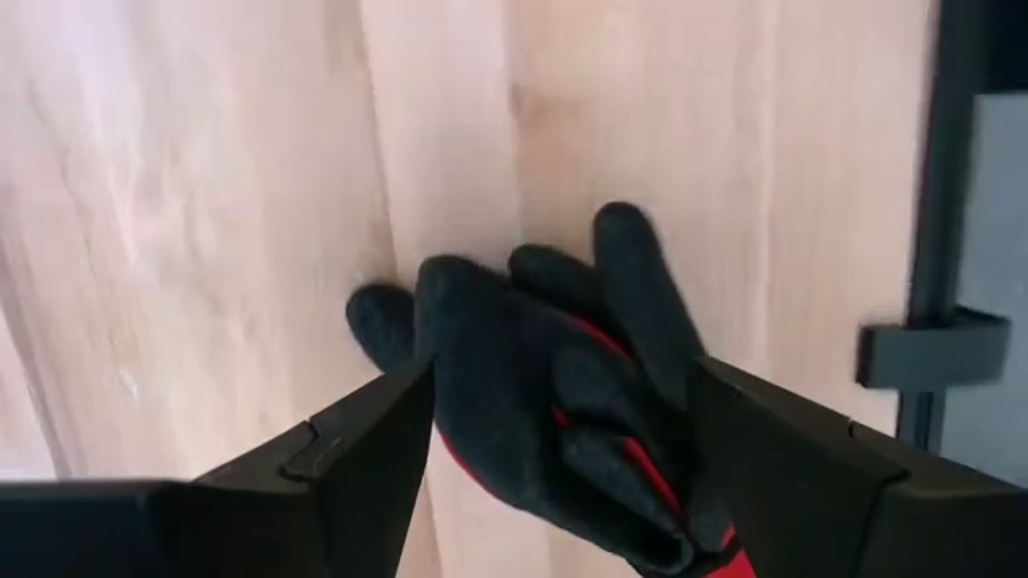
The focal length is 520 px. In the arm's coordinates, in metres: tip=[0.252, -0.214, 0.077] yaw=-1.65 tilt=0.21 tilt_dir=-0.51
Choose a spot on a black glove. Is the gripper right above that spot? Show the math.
Black glove: pixel (561, 386)
Spot straight below the gripper: (538, 332)
Gap right in the image: about 0.006 m
Gap up in the image: about -0.016 m
Image right, in the arm's axes = (cos(yaw), sin(yaw)) = (cos(-1.65), sin(-1.65)) = (-0.079, -0.997)
Image up, in the arm's axes = (-sin(yaw), cos(yaw)) = (0.997, -0.079)
Move = gap right * image right + gap up * image up = 0.006 * (-0.079, -0.997) + (-0.016) * (0.997, -0.079) = (-0.016, -0.005) m
Goal = tip + move = (0.252, -0.214) + (-0.016, -0.005) = (0.236, -0.219) m
Length of the move = sqrt((-0.016)^2 + (-0.005)^2) = 0.017 m
Lined up (within 0.02 m)? 0.017 < 0.02, so yes
